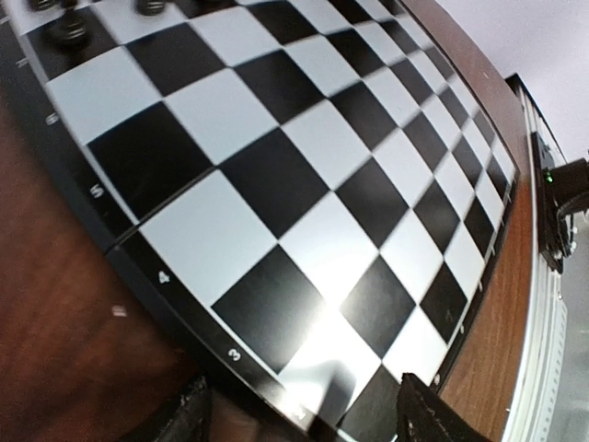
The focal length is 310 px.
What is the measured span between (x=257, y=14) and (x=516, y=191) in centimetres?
27.2

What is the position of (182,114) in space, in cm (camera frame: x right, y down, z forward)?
(-4.2, -4.0, 9.7)

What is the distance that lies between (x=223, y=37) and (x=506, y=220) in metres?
0.237

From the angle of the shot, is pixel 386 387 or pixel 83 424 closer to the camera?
pixel 83 424

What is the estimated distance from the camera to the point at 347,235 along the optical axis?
4.78 inches

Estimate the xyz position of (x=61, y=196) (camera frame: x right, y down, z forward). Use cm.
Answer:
(-8.3, -1.1, 8.4)

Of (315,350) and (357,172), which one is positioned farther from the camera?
(357,172)

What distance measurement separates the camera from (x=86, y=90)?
0.264 feet

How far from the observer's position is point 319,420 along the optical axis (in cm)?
10.0

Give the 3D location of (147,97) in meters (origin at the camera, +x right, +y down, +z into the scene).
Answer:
(-0.054, -0.046, 0.092)

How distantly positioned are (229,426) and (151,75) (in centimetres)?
13.0

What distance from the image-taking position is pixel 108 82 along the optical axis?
0.279 feet

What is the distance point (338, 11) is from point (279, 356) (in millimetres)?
191

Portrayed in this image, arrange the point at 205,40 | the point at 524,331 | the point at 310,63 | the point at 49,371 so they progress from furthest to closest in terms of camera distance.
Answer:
the point at 524,331, the point at 310,63, the point at 205,40, the point at 49,371

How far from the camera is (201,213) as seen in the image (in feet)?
0.311

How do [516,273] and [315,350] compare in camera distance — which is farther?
[516,273]

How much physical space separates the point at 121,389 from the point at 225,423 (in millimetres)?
38

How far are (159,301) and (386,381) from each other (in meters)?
0.095

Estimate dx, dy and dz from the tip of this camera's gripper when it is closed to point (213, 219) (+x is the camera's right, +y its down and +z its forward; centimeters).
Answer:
(-2.9, -5.6, 0.3)

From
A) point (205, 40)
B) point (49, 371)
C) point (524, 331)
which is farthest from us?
point (524, 331)

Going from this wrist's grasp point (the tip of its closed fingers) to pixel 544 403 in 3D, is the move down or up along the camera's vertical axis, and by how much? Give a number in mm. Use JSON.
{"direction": "down", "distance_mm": 127}

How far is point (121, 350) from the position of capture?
0.276 feet

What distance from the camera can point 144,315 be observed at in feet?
0.297

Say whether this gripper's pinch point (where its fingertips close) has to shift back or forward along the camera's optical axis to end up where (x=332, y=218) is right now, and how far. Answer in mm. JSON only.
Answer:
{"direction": "forward", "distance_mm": 27}

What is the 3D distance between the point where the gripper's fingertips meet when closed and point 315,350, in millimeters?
16

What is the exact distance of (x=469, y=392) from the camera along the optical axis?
16.0cm

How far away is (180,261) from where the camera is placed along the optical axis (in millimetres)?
89
